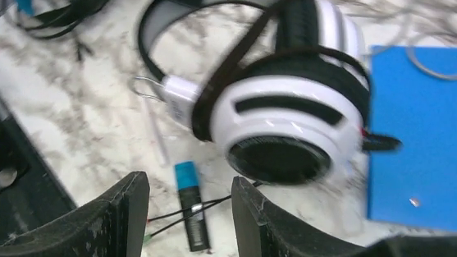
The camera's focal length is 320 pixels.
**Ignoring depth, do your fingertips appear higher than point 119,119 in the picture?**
No.

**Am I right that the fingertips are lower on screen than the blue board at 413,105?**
Yes.

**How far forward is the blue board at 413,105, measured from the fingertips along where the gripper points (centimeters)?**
Approx. 18.6 centimeters.

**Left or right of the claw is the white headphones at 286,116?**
I'd say right.

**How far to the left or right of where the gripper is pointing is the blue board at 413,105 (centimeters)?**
For the blue board at 413,105: 25.6 centimeters to the right.

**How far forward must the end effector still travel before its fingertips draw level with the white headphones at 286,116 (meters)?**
Around 0.045 meters to go.

